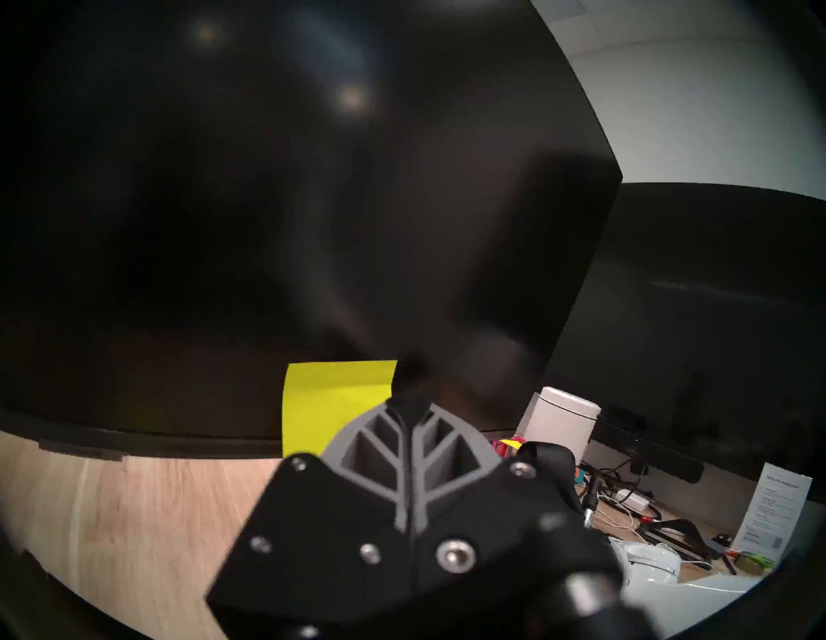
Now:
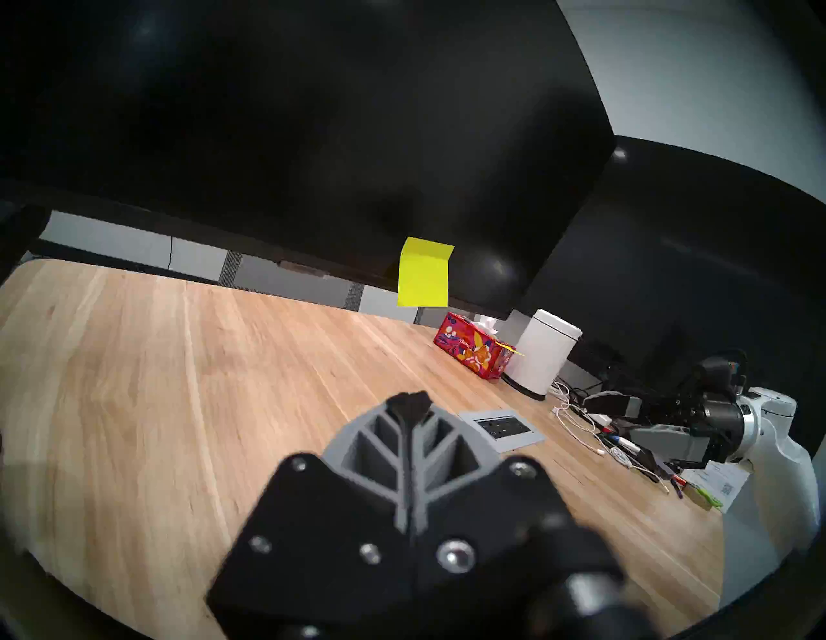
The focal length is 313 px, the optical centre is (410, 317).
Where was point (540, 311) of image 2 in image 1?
[546, 390]
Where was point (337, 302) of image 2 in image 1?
hidden
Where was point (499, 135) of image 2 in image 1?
[430, 167]
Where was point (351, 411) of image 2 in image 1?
hidden
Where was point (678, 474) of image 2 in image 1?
[728, 547]
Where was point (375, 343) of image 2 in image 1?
hidden
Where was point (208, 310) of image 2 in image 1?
hidden
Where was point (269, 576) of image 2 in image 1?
on the gripper
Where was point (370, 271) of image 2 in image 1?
[212, 434]
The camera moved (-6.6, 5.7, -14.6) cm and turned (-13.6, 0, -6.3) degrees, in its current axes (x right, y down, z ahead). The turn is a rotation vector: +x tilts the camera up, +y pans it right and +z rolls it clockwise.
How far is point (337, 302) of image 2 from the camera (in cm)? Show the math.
Same point in image 1: hidden, so can't triangulate
Depth: about 108.7 cm
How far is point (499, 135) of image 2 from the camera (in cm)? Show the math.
Same point in image 1: (430, 167)
Lens distortion: too large to triangulate
Depth: about 30.0 cm
